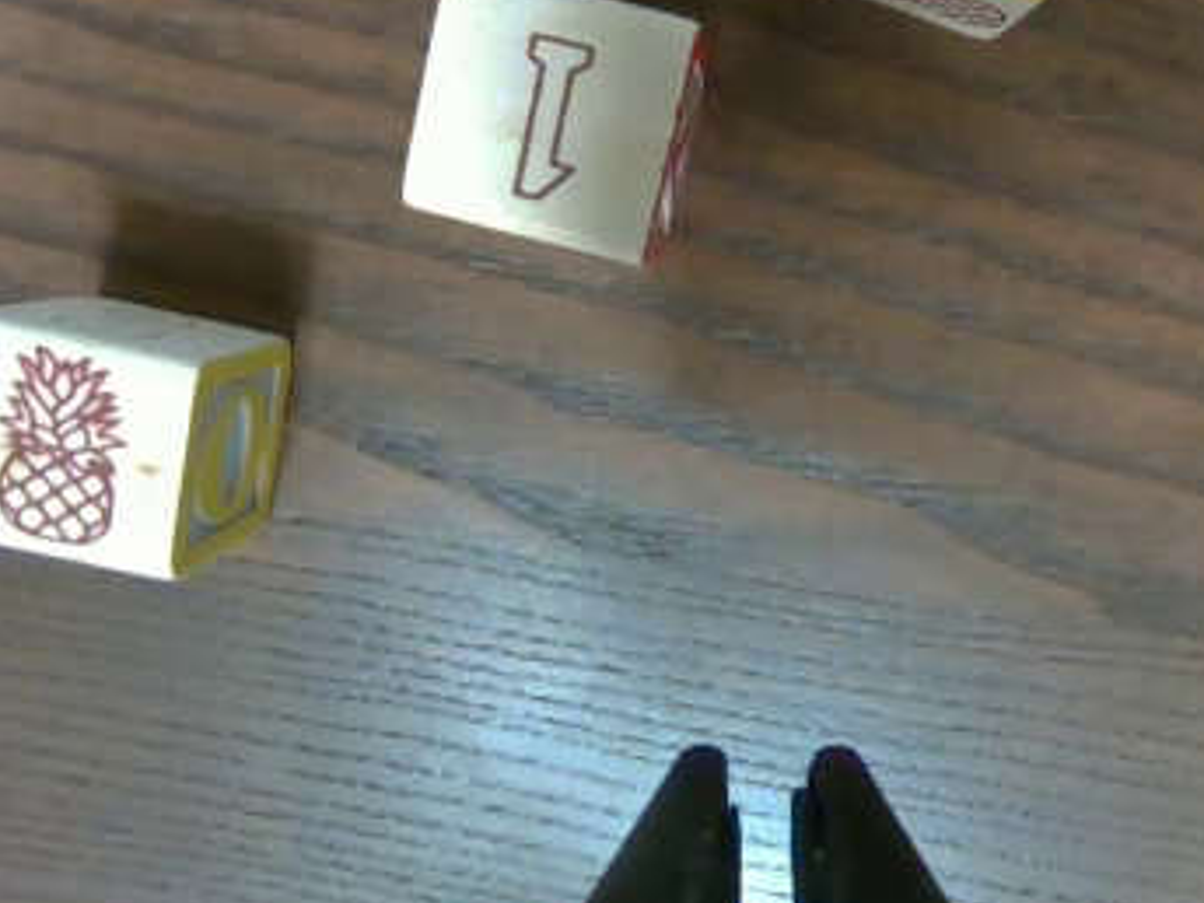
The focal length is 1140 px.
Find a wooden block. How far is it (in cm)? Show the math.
Pixel: (565, 75)
Edge pixels: (423, 82), (688, 148)
Span in pixels = sqrt((688 - 423)^2 + (148 - 82)^2) = 273 px
True span ≈ 3.2 cm
Distance = focal length * true span / span in pixels = 1140 * 3.2 / 273 = 13.4 cm
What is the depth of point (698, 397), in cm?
17.0
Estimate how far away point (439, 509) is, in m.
0.173
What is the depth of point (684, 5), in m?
0.161
